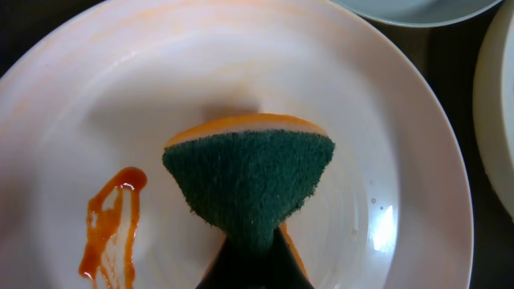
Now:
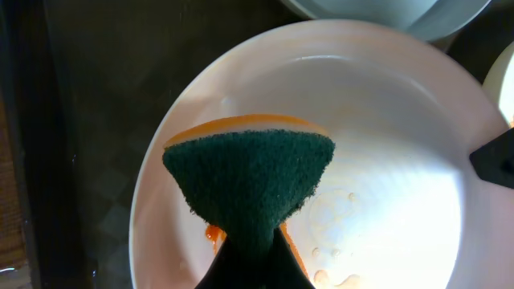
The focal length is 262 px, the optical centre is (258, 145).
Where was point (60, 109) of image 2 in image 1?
out of view
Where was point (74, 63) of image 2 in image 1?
out of view
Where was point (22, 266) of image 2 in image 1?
out of view
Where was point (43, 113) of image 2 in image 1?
out of view
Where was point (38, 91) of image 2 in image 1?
out of view
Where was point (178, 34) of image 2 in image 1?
out of view
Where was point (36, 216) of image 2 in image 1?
out of view
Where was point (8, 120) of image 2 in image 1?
out of view
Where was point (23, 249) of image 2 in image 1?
out of view
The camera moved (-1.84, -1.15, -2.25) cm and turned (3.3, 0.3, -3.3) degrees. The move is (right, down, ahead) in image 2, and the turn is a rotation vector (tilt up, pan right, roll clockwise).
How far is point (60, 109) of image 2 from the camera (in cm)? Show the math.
In image 1: out of view, so can't triangulate
Depth ≈ 12.1 cm
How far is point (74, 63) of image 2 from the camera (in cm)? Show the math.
In image 1: out of view, so can't triangulate
Depth ≈ 12.4 cm
